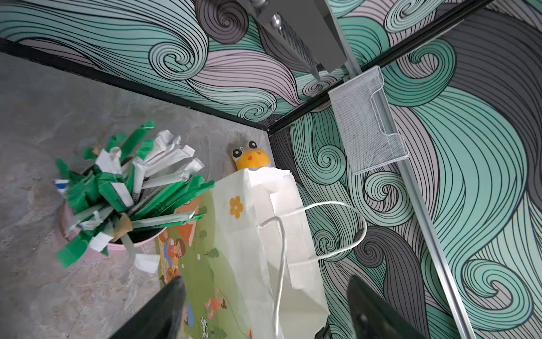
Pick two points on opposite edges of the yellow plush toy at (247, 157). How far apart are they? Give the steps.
Physical size ≈ 9.0 cm
Edges: (235, 162), (263, 151)
Size in pixels = √((263 − 235)² + (162 − 151)²) = 30 px
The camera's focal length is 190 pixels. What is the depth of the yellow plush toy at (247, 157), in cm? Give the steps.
Distance = focal length × physical size ÷ size in pixels = 190 × 9.0 ÷ 30 = 57.0 cm
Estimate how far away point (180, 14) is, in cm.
35.8
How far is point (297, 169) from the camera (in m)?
0.809
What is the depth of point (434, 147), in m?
0.547
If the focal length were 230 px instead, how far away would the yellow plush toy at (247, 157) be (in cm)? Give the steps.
Distance = focal length × physical size ÷ size in pixels = 230 × 9.0 ÷ 30 = 69.0 cm
